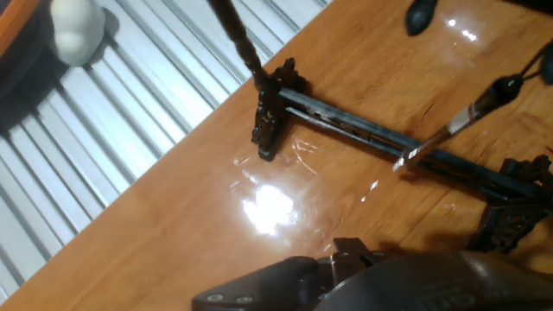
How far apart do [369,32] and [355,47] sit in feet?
0.078

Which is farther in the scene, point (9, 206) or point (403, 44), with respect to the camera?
point (9, 206)

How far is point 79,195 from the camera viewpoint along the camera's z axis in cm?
48.1

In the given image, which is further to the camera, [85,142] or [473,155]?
[85,142]

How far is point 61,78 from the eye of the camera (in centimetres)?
51.2

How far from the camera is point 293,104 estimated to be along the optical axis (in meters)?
0.374

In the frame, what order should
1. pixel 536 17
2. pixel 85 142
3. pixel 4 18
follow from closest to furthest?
pixel 4 18, pixel 536 17, pixel 85 142

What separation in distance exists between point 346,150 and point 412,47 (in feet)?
0.464

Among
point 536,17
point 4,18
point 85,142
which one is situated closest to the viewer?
point 4,18

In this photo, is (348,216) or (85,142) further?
(85,142)

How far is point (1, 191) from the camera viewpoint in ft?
1.635

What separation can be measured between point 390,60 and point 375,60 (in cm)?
1.7

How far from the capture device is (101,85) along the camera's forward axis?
0.502 meters

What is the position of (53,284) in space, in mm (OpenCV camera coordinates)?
(-271, 151, 465)

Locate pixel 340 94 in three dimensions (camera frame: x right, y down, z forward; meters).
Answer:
(0.067, -0.073, 0.452)

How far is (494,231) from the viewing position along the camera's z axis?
36.8cm

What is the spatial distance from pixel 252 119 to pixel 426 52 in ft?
0.701

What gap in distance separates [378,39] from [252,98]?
162 mm

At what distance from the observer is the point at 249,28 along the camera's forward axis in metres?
0.488

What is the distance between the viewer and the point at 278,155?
452 mm

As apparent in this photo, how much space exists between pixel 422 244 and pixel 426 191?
5.6 cm

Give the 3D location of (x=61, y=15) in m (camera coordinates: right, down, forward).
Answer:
(-0.252, -0.163, 0.449)

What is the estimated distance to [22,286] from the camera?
46.9cm
